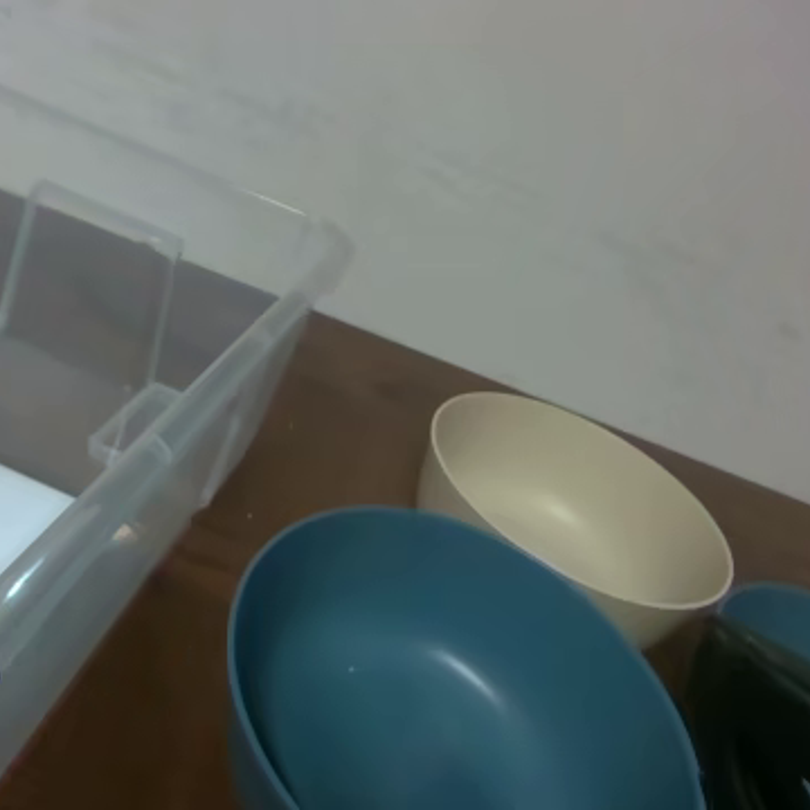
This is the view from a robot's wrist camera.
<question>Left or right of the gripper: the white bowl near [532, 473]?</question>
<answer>Right</answer>
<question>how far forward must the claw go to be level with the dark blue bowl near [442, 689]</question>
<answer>Around 16.2 centimeters</answer>
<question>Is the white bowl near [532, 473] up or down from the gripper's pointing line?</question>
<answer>Down</answer>
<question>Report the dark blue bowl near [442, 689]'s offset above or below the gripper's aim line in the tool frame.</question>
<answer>17.2 centimeters down</answer>
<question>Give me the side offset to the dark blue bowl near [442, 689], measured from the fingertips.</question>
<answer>4.8 centimeters right</answer>
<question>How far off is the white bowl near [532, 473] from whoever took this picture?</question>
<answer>Around 46.0 centimeters</answer>
